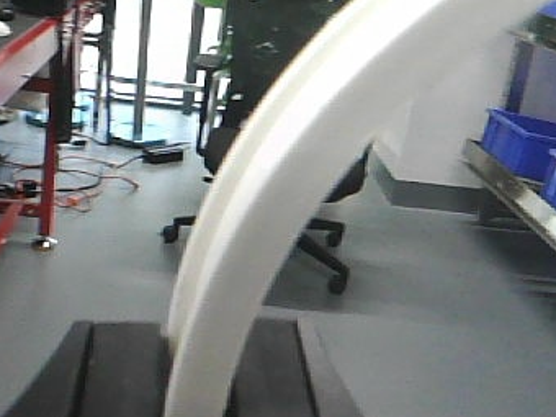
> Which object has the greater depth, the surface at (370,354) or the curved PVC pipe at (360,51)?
surface at (370,354)
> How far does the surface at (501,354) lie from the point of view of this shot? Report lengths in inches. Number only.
93.6
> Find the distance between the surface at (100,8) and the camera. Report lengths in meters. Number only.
2.802
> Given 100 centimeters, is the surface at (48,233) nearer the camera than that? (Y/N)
N
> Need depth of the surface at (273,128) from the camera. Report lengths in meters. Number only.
0.083
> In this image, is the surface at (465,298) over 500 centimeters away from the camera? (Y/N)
N
